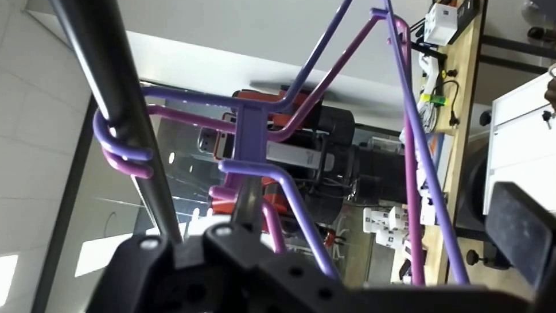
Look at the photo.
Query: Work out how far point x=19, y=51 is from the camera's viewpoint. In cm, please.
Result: 214.0 cm.
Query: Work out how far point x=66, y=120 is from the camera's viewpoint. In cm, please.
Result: 275.4 cm.
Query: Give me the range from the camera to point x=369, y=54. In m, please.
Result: 2.098 m.
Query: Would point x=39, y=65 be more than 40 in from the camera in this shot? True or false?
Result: True.
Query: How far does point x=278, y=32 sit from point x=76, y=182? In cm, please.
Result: 182.1 cm.
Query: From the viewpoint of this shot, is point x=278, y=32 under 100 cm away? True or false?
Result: False.
